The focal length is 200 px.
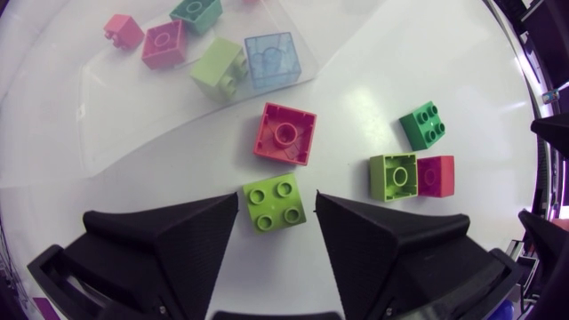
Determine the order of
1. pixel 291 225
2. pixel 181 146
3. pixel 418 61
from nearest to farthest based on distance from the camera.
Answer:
pixel 291 225
pixel 181 146
pixel 418 61

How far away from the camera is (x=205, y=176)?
0.133m

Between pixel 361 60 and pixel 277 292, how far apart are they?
200 mm

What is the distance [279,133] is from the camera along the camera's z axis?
0.124 meters

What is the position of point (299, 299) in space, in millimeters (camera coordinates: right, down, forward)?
(18, 120, 123)

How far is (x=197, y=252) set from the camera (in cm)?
6.0

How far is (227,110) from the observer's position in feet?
0.458

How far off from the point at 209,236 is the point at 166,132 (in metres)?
0.095

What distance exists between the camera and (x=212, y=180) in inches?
5.22

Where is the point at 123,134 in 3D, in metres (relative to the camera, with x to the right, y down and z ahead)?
(-0.127, -0.009, 0.133)

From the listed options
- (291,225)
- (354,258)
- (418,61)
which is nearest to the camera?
(354,258)

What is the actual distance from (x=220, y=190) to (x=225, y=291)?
3.20 inches

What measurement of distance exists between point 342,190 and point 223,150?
0.089 m

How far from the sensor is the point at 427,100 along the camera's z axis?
0.152 meters

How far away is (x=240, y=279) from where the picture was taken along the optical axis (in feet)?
0.405

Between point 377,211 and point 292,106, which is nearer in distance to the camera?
point 377,211

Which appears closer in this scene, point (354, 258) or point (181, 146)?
point (354, 258)

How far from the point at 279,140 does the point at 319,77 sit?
0.066m

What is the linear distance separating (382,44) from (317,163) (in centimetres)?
13.3

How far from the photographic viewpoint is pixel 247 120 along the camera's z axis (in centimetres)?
13.9

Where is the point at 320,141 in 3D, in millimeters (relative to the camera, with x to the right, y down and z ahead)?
(31, -2, 140)

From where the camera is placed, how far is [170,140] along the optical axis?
0.441 feet

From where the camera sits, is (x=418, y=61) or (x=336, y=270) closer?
(x=336, y=270)
